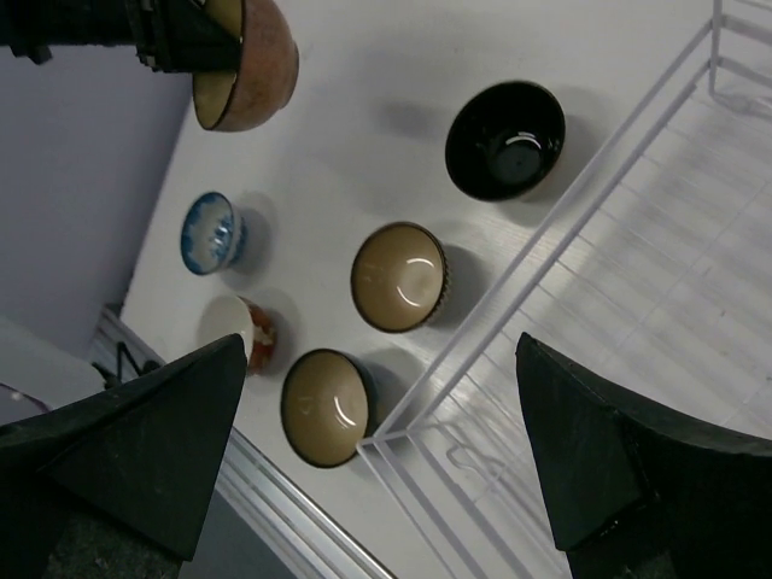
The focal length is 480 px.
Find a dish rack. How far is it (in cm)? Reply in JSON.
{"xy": [653, 290], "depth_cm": 39.9}
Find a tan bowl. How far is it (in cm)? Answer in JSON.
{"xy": [401, 276], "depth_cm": 52.5}
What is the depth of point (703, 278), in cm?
38.0
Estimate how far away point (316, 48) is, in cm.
66.2
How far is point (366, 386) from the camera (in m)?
0.473
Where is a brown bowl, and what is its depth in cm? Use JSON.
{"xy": [328, 395], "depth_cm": 54.7}
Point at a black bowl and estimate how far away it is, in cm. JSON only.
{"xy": [508, 133], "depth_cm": 46.7}
